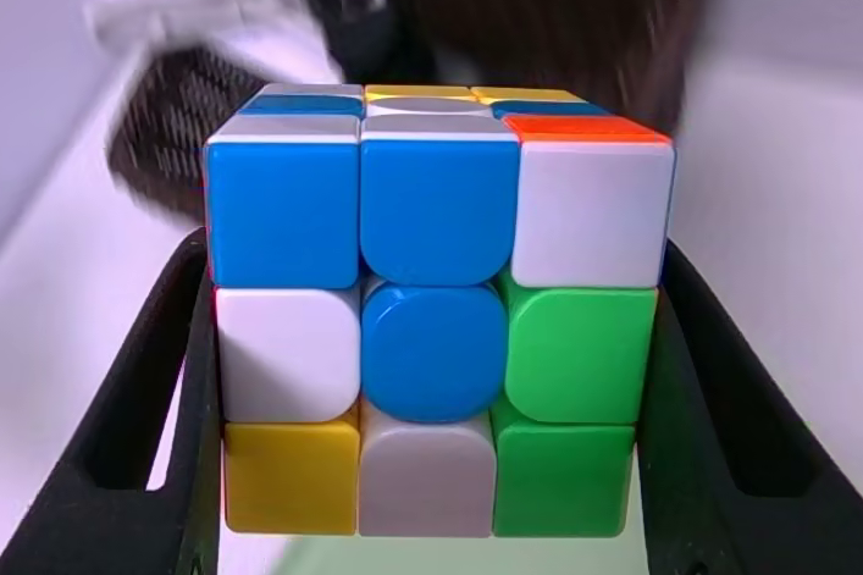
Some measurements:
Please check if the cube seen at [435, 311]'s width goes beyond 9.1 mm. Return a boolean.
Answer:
true
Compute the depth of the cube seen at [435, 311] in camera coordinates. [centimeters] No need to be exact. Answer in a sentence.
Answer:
The cube seen at [435, 311] appears at a camera distance of 11 cm.
